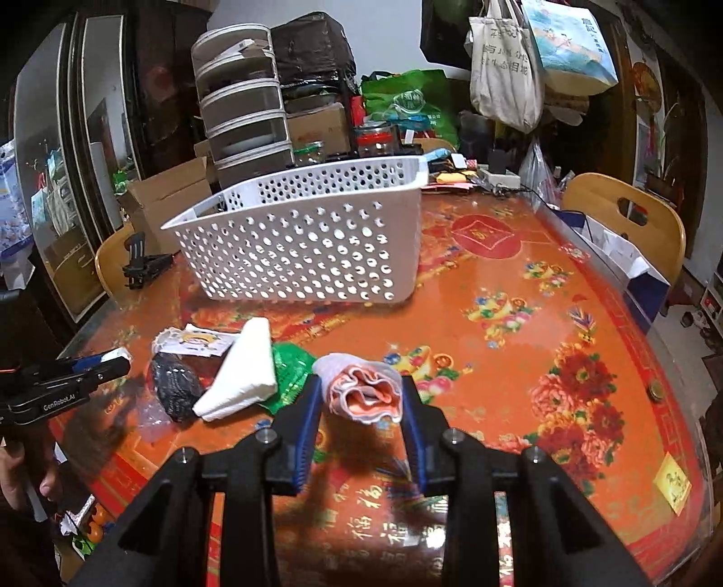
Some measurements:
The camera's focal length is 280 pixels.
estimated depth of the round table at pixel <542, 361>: 19.5 centimeters
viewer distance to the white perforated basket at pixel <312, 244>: 23.3 centimeters
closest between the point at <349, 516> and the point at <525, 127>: the point at <349, 516>
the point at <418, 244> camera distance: 26.4 centimeters
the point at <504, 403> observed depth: 17.5 centimeters
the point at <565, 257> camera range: 31.7 centimeters
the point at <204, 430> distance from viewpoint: 19.0 centimeters
